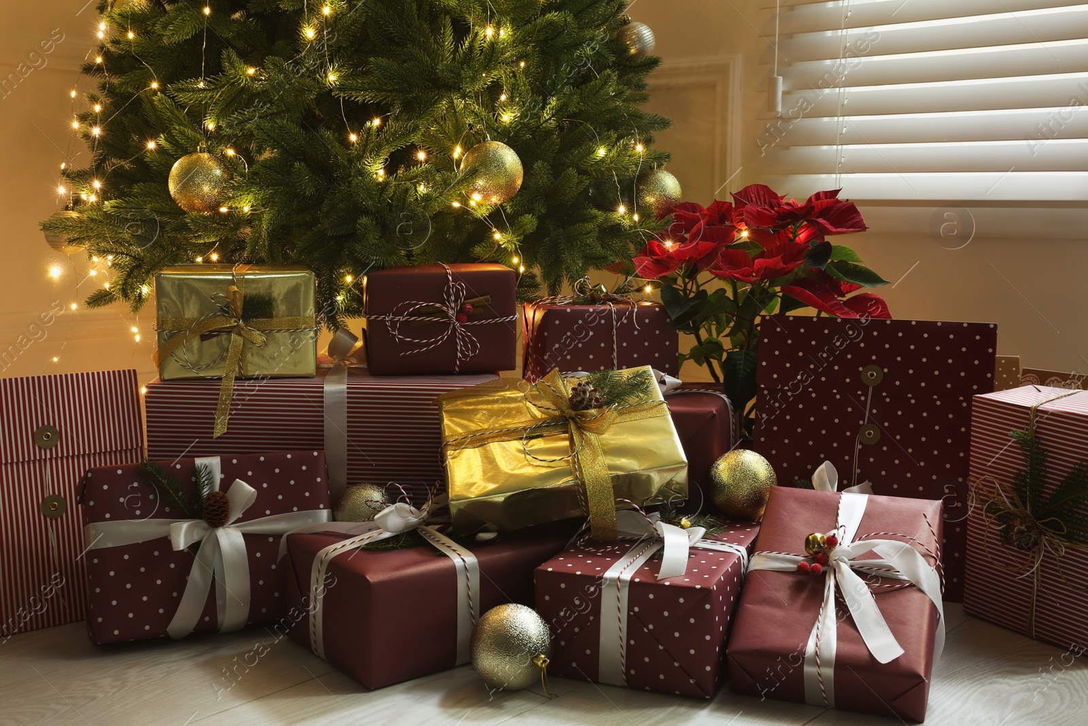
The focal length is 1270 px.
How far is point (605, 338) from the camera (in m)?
1.303
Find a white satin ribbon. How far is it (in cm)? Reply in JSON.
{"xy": [210, 552], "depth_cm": 112.9}
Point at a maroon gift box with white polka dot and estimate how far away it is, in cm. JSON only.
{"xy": [877, 409], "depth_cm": 121.8}
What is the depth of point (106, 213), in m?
1.512
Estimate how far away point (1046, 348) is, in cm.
142.5
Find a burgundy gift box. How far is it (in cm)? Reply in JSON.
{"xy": [304, 420], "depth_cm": 124.9}
